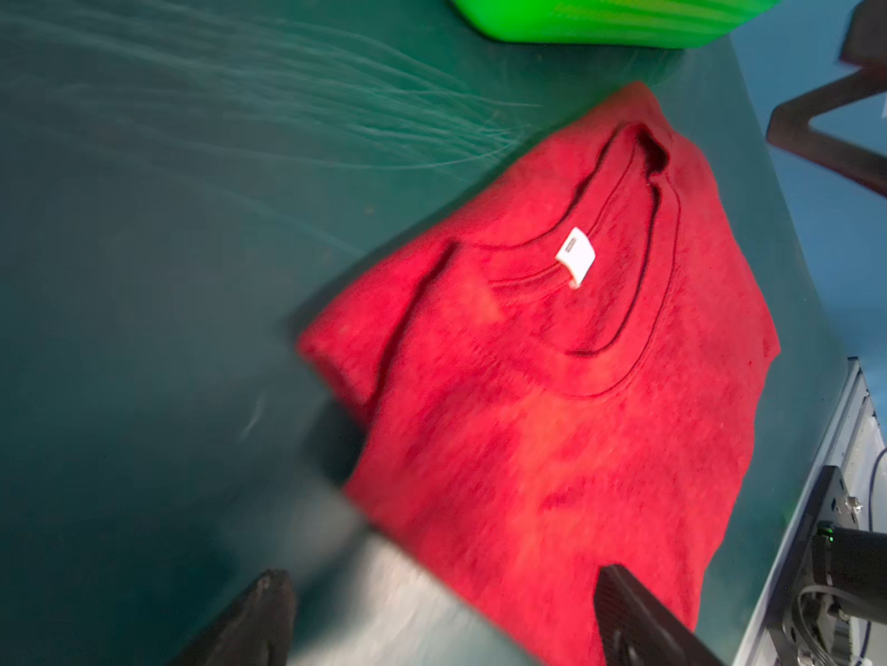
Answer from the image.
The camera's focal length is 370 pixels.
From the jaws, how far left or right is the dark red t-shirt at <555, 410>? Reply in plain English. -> The lateral offset of the dark red t-shirt at <555, 410> from the gripper fingertips is 4.6 cm right.
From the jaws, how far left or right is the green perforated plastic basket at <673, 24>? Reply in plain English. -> The lateral offset of the green perforated plastic basket at <673, 24> from the gripper fingertips is 13.9 cm right.
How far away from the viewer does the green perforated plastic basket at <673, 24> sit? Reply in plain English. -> From the viewpoint of this photo, the green perforated plastic basket at <673, 24> is 22.9 cm away.
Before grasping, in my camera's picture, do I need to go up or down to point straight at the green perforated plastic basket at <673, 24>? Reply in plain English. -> In my own camera frame, to point at the green perforated plastic basket at <673, 24> I have to go up.
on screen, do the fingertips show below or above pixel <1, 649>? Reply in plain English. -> In the frame, the fingertips are above pixel <1, 649>.
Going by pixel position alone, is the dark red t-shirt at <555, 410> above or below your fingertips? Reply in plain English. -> The dark red t-shirt at <555, 410> appears above the fingertips in the photo.
